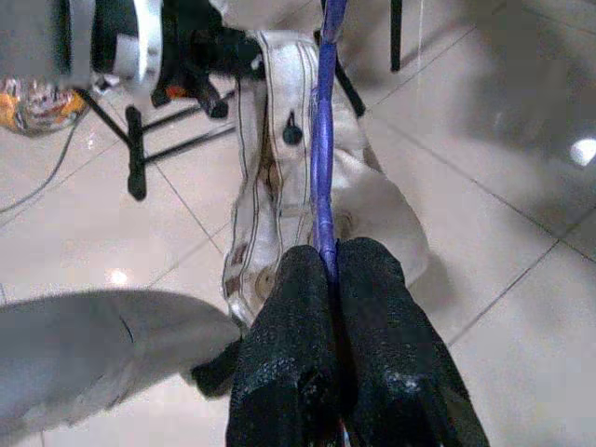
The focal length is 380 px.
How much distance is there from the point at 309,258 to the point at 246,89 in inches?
8.77

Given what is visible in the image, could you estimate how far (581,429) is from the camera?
0.64m

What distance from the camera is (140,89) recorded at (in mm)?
238

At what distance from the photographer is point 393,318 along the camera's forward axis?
0.06 metres

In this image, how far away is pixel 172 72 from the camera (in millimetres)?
237

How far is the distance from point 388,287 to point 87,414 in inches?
12.89

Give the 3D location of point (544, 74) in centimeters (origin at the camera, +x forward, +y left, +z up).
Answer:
(97.7, -65.4, 38.8)

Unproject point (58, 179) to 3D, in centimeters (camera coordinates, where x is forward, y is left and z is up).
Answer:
(127.5, 81.8, 14.5)

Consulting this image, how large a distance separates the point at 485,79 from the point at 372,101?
0.31 meters

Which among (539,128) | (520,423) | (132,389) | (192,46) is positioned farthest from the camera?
(539,128)

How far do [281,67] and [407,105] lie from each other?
2.834ft

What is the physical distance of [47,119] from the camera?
4.420 feet

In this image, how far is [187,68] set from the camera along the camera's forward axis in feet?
0.79

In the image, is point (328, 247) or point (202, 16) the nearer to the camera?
point (328, 247)

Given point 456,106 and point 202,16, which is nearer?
point 202,16

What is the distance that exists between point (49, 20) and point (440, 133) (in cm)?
93.5

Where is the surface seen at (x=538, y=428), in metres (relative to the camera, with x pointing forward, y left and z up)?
(0.652, -0.425, -0.363)

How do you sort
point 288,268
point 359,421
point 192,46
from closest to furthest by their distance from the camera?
1. point 359,421
2. point 288,268
3. point 192,46

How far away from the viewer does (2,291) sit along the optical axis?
1.10m

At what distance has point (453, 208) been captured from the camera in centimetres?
87.3

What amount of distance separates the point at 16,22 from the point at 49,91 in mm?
1392

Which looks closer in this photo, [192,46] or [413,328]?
[413,328]

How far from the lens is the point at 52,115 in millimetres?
1346
